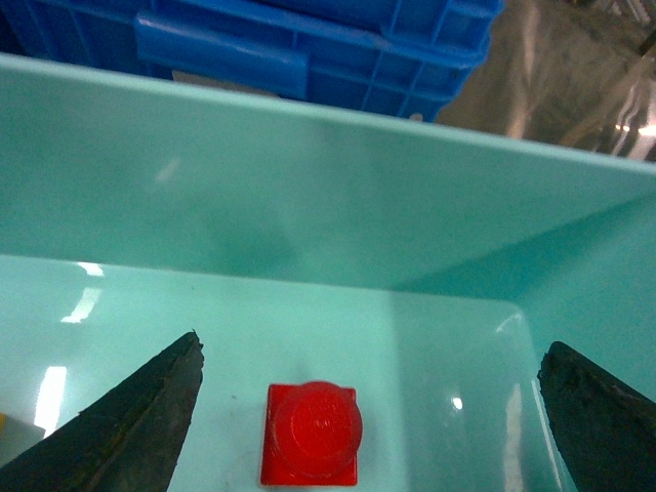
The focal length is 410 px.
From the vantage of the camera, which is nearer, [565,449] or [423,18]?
[565,449]

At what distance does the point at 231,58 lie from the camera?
0.25 metres

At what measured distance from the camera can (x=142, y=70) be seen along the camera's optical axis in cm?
27.8

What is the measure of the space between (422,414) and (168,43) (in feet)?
0.80

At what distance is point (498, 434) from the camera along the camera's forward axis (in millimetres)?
185

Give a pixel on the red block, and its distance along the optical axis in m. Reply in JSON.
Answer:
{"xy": [312, 448], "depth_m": 0.113}

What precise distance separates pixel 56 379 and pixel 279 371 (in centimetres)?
8.7

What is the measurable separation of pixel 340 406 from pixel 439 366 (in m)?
0.09

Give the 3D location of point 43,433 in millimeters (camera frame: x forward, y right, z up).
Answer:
(151, -106, -65)

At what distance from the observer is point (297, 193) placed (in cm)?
14.4

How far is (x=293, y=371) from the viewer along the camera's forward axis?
0.18 metres

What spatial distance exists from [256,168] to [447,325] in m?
0.13

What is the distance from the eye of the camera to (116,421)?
0.226 ft

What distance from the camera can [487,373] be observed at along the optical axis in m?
0.20

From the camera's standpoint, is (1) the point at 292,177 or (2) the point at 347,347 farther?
(2) the point at 347,347

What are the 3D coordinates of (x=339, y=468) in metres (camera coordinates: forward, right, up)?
(0.116, 0.002, -0.060)

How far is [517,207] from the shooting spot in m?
0.15

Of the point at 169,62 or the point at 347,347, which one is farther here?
the point at 169,62
